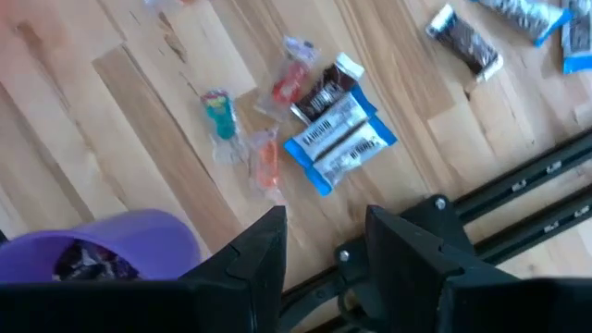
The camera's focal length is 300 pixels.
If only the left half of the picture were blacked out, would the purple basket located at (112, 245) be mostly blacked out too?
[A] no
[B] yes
B
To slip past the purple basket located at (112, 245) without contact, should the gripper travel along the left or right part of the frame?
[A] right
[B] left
A
